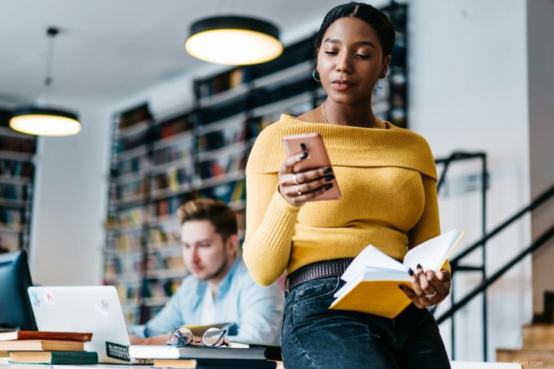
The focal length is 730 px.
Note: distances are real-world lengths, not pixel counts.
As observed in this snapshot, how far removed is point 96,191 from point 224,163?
227 centimetres

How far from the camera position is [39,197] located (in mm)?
8031

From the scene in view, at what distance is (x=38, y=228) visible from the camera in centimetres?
799

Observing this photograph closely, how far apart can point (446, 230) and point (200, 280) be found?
7.61ft

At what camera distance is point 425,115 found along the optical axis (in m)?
5.09

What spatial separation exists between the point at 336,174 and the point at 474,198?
3.67 metres

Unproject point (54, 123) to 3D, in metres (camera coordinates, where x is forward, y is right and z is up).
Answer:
(6.07, -1.85, 0.51)

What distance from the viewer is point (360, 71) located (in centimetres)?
129

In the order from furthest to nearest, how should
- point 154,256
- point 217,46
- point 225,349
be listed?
point 154,256 > point 217,46 > point 225,349

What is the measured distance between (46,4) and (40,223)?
118 inches

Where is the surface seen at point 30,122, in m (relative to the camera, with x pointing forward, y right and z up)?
(6.04, -2.03, 0.51)

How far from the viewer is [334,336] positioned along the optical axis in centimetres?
113

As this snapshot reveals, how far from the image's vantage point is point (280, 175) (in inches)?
45.8

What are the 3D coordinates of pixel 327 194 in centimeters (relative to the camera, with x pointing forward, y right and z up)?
(112, 8, -1)

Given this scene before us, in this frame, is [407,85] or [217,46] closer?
[217,46]

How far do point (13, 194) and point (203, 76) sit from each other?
8.56 feet

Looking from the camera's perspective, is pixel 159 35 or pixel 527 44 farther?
pixel 159 35

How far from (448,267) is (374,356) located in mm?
280

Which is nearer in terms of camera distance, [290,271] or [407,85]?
[290,271]

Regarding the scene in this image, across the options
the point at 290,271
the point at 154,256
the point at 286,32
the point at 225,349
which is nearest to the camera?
the point at 290,271

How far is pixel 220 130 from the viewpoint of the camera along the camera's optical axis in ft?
22.7

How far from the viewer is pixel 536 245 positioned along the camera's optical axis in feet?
14.3

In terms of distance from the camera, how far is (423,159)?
4.48 ft
